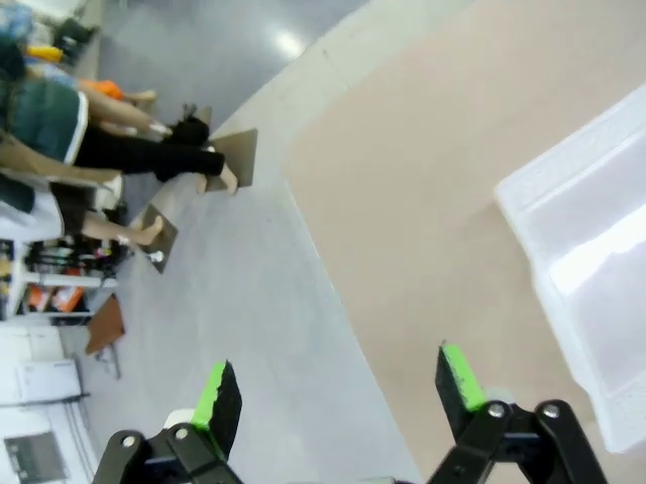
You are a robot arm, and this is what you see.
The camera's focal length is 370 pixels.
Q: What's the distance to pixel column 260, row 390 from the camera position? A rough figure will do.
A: 1.4 m
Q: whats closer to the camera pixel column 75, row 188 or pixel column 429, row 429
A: pixel column 429, row 429
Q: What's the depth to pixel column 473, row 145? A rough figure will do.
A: 0.3 m
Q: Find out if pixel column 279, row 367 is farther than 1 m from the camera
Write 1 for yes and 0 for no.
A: 1
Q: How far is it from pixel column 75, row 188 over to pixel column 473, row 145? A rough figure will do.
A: 1.6 m
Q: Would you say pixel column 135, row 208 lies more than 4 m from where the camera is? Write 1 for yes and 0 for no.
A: 0
